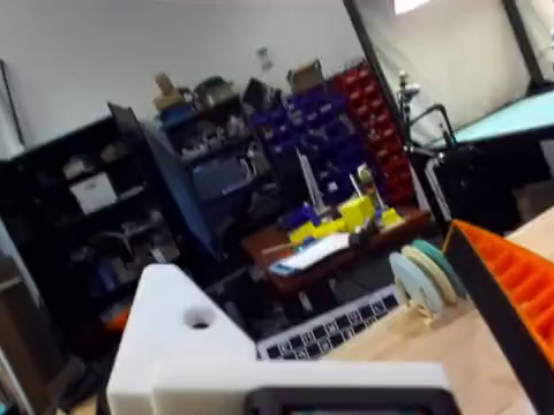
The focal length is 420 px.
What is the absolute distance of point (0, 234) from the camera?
11.842 ft

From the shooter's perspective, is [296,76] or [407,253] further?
[296,76]

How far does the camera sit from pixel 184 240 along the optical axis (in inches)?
155.77

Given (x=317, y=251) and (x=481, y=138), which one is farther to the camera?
(x=481, y=138)

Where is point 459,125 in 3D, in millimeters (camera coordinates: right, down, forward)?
(1163, -525, 2754)

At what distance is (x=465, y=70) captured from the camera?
2705 millimetres

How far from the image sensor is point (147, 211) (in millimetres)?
4017

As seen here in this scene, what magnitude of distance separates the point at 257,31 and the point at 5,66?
2.323 metres

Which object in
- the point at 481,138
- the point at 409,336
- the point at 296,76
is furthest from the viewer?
the point at 296,76

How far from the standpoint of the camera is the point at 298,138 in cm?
426.7

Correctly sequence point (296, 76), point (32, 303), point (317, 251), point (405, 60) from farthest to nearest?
1. point (296, 76)
2. point (32, 303)
3. point (405, 60)
4. point (317, 251)

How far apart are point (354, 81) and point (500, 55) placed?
1.725m

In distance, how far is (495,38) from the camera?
267.1cm

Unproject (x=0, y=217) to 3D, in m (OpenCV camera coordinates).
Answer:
(-2.381, 0.084, 3.497)

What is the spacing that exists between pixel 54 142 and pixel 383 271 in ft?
10.871

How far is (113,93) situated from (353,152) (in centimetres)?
242.4

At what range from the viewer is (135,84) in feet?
12.784

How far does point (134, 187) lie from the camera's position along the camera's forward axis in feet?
12.964

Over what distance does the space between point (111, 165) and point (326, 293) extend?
2865 mm

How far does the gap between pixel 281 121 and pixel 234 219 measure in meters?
1.087

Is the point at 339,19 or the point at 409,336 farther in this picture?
the point at 339,19

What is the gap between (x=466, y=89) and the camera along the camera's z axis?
2720 mm

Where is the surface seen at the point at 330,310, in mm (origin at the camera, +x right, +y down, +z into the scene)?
(222, 429, 1757)
